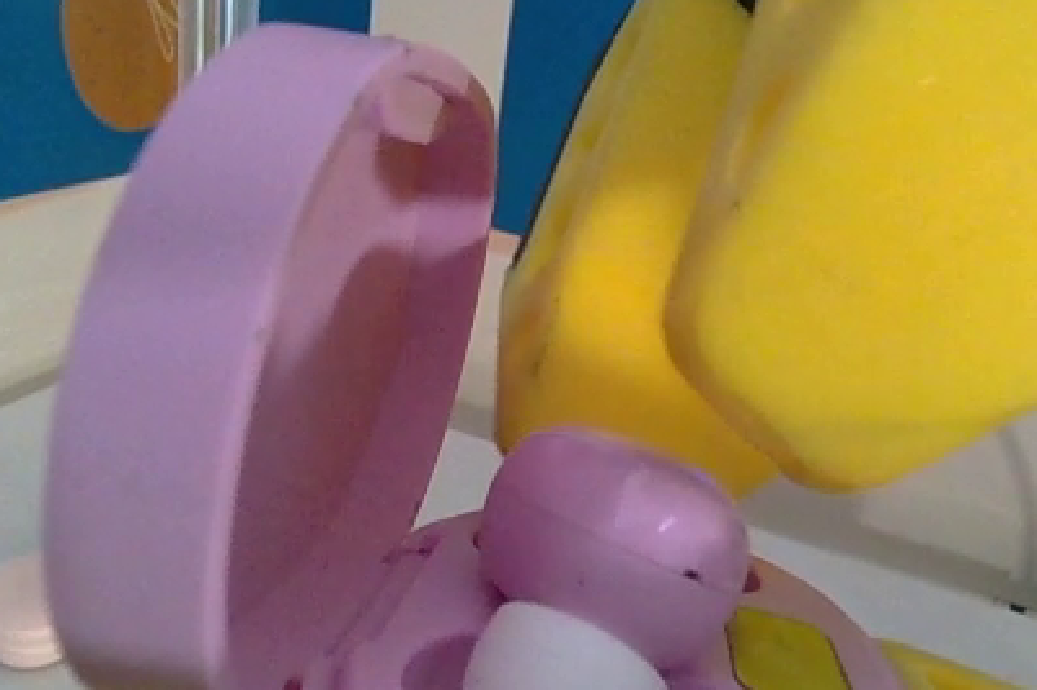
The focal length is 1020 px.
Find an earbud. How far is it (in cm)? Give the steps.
Pixel: (616, 554)
Edges: (482, 566), (701, 651)
Size in the image = √((701 - 482)² + (651 - 566)²) = 235 px
Real size ≈ 1.8 cm
Depth = focal length × real size / size in the image = 1020 × 1.8 / 235 = 7.8 cm
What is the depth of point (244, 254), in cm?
6.0
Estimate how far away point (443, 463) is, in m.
0.674
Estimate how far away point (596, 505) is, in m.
0.075
